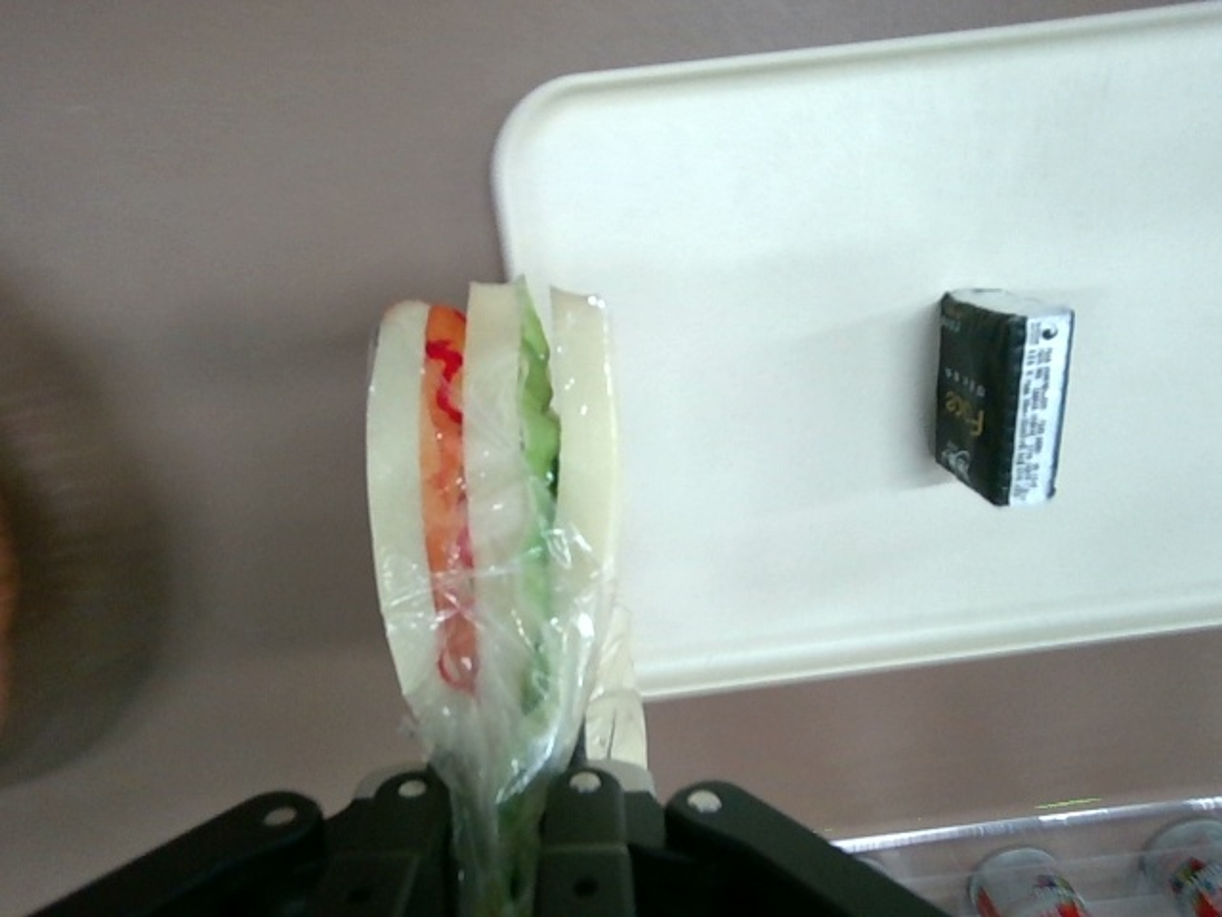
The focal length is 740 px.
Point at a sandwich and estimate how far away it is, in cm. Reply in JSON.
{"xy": [497, 497], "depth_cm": 12.8}
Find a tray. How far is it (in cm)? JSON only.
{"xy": [764, 285], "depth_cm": 29.9}
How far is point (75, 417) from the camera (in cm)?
30.4
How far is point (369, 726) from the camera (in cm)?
36.6
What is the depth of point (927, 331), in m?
0.309
